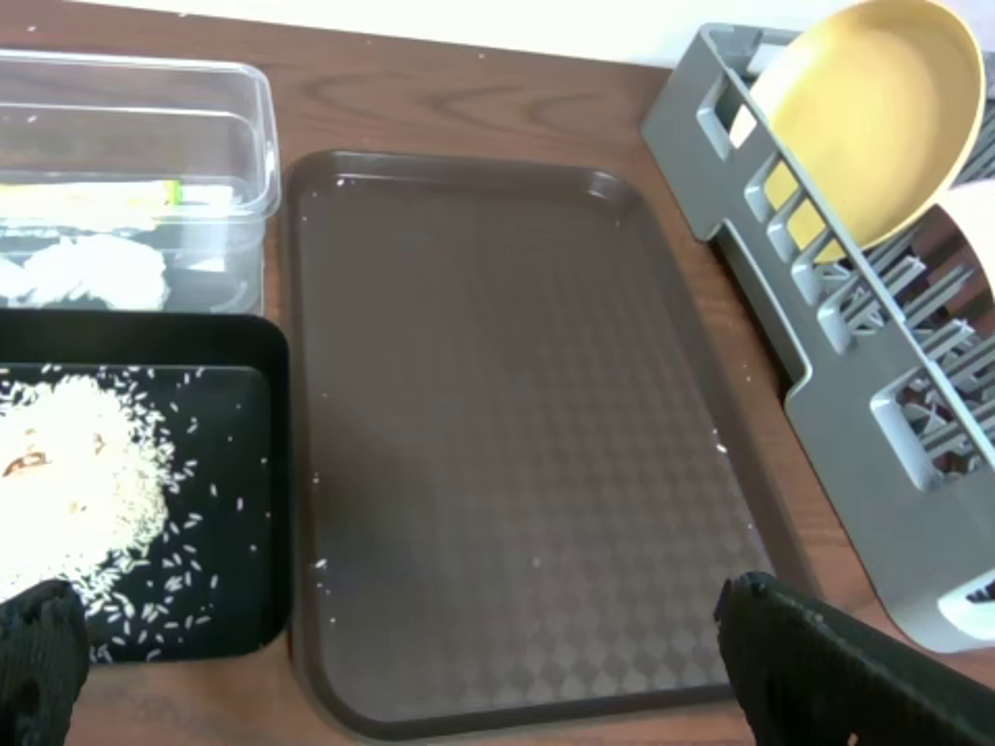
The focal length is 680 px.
Straight-line range from the fingertips to the black tray at pixel (539, 506): 314 millimeters.
